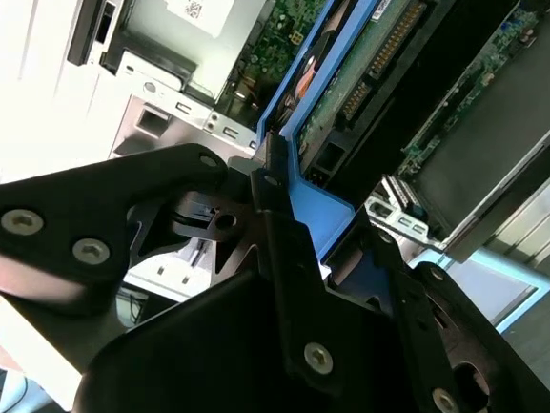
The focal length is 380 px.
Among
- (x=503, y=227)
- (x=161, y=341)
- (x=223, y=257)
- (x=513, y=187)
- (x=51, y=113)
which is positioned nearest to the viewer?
(x=161, y=341)

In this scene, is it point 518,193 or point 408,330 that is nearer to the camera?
point 408,330

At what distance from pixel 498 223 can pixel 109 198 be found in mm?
330

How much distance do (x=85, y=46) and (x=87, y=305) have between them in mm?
244

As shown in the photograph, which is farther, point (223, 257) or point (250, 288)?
point (223, 257)

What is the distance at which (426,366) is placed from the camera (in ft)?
0.245

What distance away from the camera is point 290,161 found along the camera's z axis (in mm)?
142

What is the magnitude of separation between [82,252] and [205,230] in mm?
45

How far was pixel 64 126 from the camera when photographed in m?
0.456

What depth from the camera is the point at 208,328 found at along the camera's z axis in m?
0.068

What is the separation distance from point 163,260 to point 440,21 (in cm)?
51.7

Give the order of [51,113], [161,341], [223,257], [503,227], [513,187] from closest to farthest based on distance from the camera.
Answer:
[161,341] < [223,257] < [513,187] < [51,113] < [503,227]

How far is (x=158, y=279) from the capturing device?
58.1 centimetres

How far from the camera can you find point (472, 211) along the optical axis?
1.053ft

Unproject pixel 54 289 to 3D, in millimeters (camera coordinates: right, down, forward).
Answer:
(-37, 14, 63)

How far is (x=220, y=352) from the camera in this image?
65 mm

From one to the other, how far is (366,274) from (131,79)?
8.86 inches

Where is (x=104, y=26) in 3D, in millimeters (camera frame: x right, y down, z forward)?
(-113, -120, 249)

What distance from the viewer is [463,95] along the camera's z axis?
1.364 feet

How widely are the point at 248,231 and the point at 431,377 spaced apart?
0.178 ft

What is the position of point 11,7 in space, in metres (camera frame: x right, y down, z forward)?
(-0.273, -0.207, 0.390)

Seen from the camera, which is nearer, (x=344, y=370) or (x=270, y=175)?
(x=344, y=370)

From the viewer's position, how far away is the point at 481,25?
0.371 ft
